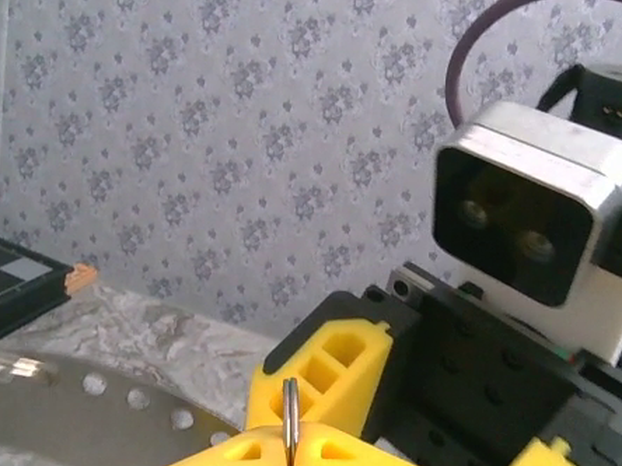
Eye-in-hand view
From the viewpoint of this photo, the surface at (133,224) is 77.3 cm away.
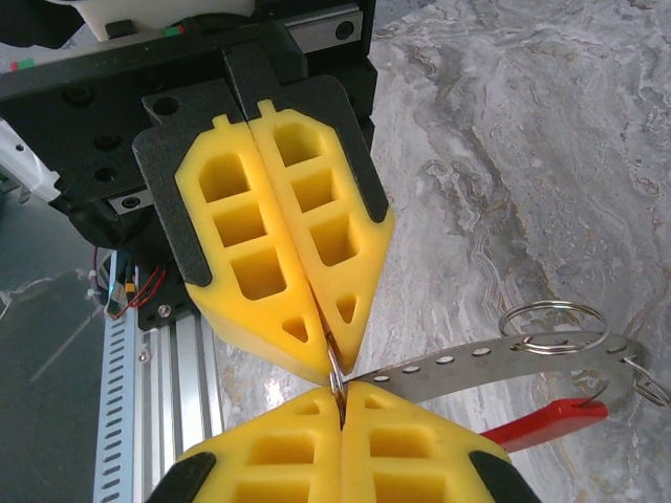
From the viewpoint of this photo, the surface at (414,327) is 35.2 cm away.
